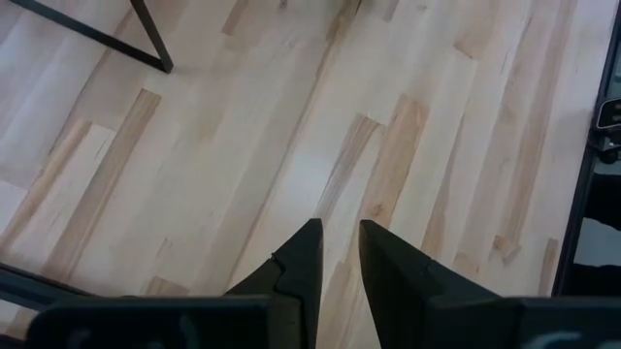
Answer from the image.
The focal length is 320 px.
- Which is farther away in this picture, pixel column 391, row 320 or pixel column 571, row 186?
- pixel column 571, row 186
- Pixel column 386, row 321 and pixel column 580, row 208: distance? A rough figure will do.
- 484mm
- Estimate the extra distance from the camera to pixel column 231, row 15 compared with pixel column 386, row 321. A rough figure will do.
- 283mm
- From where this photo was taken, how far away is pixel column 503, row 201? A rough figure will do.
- 396mm
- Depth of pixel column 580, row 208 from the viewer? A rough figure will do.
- 418mm
